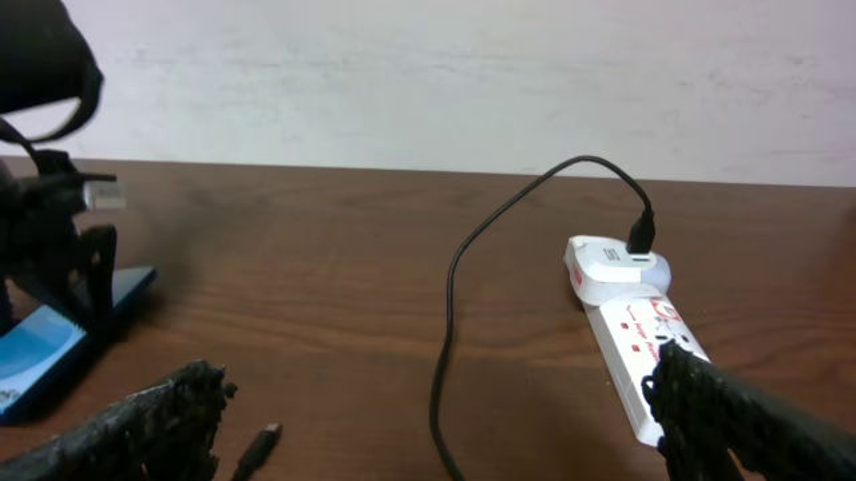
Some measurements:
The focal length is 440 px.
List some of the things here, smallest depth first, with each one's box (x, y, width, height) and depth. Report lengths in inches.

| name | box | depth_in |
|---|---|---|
| black USB cable | [231, 424, 50, 57] | 9.7 |
| white power strip | [564, 236, 145, 210] | 12.3 |
| black USB cable | [429, 155, 226, 326] | 12.8 |

